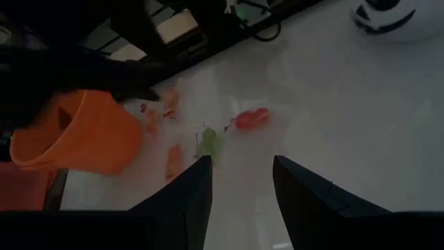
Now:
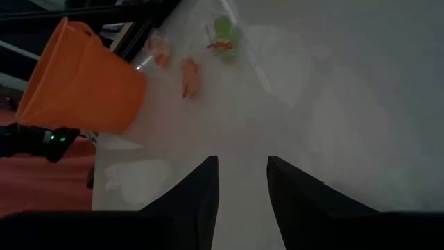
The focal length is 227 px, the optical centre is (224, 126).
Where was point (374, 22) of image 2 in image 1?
hidden
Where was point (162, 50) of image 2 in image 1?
[154, 121]
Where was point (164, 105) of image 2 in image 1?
[146, 177]
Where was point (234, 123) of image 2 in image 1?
hidden
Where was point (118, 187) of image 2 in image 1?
hidden
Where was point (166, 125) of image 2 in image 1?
[145, 197]
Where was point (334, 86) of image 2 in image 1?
[272, 238]
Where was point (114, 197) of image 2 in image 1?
hidden
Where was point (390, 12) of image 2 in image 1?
hidden
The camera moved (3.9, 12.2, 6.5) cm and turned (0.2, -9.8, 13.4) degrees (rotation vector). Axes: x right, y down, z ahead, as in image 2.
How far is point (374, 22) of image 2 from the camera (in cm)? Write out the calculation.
Same point in image 1: hidden, so can't triangulate
Estimated depth ~ 14.4 cm
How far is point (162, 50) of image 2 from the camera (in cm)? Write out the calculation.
Same point in image 1: (154, 121)
Lens distortion: small
With the camera's turn undone = (154, 121) rotated by (-0.2, 9.8, -13.4) degrees = (195, 133)
Parallax in y = 133 - 50 = 83 px
Pixels from centre = 133 - 126 = 7 px
Depth = (focal length * move down - pixels from centre * move ahead) / parallax = (227 * 12.2 - 7 * 6.5) / 83 = (2769.4 - 45.5) / 83 = 2723.9 / 83 = 32.8 cm
